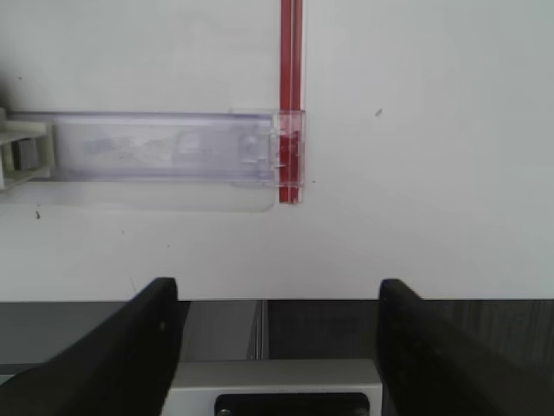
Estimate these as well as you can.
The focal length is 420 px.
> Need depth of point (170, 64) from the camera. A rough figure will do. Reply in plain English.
I'd say 20 cm.
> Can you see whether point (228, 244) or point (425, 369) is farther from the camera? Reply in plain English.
point (228, 244)
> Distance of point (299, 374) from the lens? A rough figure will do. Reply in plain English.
Depth: 24 cm.
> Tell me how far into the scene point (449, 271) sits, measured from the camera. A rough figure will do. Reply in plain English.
24 cm from the camera.
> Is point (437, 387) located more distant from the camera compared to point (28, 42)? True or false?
False
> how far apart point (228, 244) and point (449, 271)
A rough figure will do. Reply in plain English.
approx 12 cm
